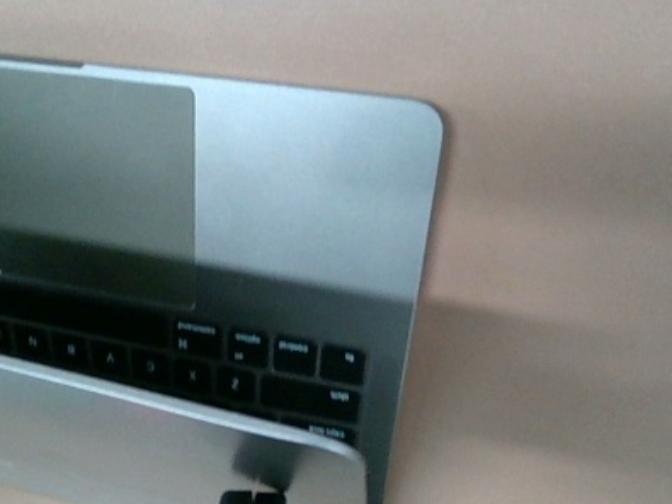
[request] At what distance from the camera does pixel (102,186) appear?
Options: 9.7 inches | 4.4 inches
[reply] 9.7 inches
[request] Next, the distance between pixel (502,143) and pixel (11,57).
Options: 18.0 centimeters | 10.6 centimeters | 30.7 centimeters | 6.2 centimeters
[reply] 18.0 centimeters
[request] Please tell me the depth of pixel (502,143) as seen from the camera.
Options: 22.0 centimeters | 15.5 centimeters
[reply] 22.0 centimeters
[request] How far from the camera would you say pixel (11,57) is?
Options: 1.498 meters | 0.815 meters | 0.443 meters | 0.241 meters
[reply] 0.241 meters
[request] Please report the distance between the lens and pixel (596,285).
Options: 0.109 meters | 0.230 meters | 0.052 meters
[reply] 0.230 meters
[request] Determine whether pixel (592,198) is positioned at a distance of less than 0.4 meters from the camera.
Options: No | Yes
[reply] Yes
